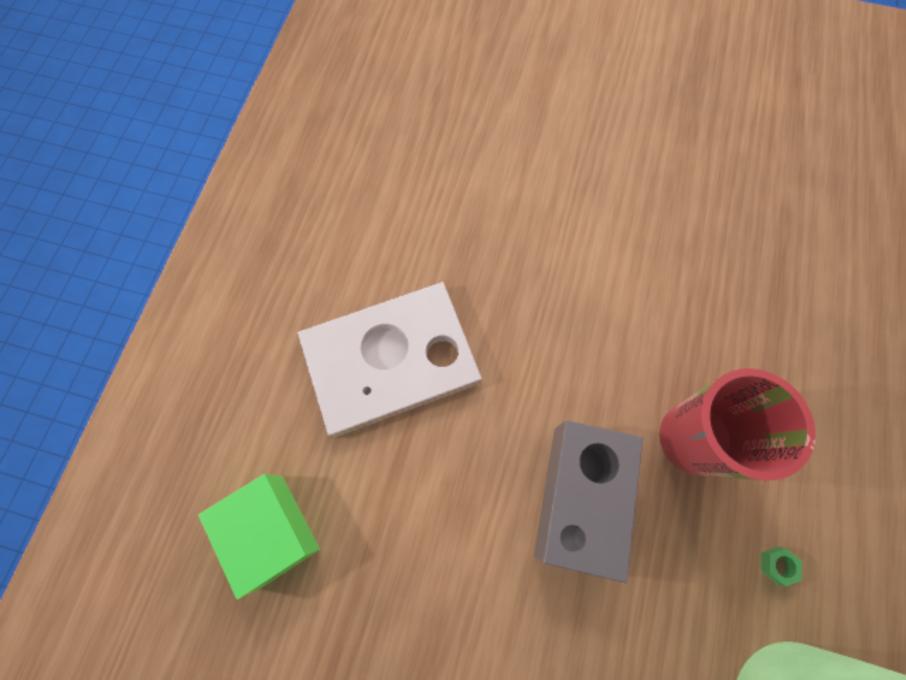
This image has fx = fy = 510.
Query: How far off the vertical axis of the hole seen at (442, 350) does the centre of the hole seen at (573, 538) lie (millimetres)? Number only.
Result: 118
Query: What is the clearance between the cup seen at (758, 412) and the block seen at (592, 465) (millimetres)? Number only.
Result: 18
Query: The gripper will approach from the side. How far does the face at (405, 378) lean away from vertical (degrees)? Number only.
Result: 90
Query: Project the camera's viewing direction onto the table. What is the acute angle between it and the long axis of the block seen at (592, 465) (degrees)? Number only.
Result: 14
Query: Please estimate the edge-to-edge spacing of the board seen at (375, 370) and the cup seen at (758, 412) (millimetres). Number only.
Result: 104
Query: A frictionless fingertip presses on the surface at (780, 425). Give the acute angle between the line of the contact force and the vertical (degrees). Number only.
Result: 86
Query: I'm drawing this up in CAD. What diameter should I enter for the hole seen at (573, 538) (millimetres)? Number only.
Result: 12
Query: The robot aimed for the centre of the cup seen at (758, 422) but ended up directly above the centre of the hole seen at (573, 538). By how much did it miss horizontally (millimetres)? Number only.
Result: 95
